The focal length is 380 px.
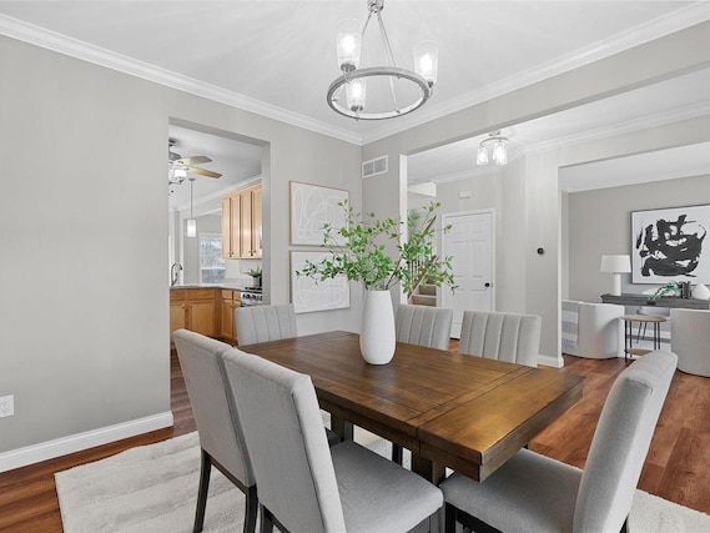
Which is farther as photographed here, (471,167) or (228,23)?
(471,167)

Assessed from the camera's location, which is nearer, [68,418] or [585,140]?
[68,418]

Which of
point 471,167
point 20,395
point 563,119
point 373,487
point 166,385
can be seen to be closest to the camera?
point 373,487

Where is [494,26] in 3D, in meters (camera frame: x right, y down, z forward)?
(0.84, -1.45, 2.35)

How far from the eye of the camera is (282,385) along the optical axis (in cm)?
98

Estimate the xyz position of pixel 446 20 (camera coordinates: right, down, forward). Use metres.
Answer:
(0.53, -1.44, 2.27)

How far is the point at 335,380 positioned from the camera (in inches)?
63.0

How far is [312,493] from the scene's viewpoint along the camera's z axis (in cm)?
103

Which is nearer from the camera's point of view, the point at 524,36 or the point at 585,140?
the point at 524,36

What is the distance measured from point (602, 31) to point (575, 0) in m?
0.43

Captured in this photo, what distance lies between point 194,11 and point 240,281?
5621 mm

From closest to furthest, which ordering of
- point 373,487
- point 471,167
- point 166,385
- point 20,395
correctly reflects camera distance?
point 373,487
point 20,395
point 166,385
point 471,167

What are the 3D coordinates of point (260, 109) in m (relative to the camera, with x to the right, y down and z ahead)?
(-0.85, -1.40, 3.37)

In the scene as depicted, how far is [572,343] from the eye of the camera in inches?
206

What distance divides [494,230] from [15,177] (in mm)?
5408

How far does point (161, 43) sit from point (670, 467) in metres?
4.12

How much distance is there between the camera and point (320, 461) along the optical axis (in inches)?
39.6

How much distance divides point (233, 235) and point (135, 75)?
345cm

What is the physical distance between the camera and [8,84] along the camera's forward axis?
7.20ft

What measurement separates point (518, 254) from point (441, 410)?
4.34 metres

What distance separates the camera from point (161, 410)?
283 cm

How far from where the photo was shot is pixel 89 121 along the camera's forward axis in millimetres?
2484

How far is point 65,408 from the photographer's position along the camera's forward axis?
2384 millimetres
